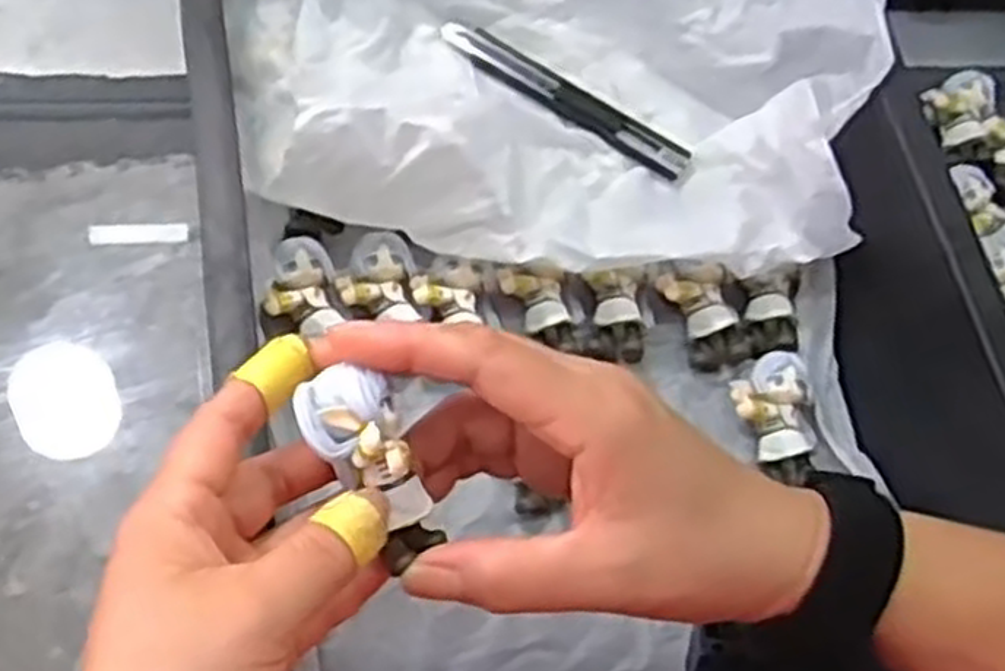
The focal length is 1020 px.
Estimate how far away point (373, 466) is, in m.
0.283
